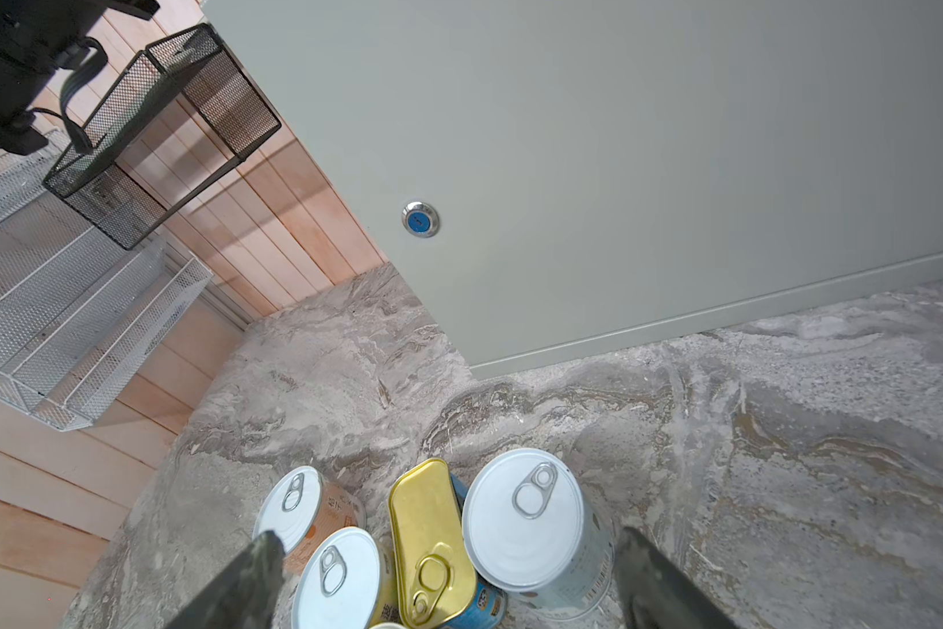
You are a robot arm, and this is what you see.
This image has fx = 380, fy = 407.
**Which direction and how far sideways to align the fingertips with the white-topped can at <538, 541>, in inches? A rough figure will do. Number only. Use signs: + is left.**
-2

**In the direction the fingers point, how far is the white-topped can at <538, 541> ahead of the jaws, in inches? A rough figure will do. Number only.**
3

